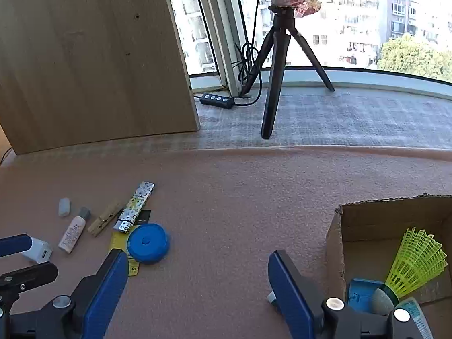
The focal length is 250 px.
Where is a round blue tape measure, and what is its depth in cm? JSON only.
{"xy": [147, 245], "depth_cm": 27.4}
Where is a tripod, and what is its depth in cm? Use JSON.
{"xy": [276, 38], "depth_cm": 29.3}
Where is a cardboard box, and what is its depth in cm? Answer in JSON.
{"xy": [366, 231], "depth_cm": 20.4}
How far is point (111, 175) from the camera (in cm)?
39.2
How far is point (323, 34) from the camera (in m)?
0.368
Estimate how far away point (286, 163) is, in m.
0.314
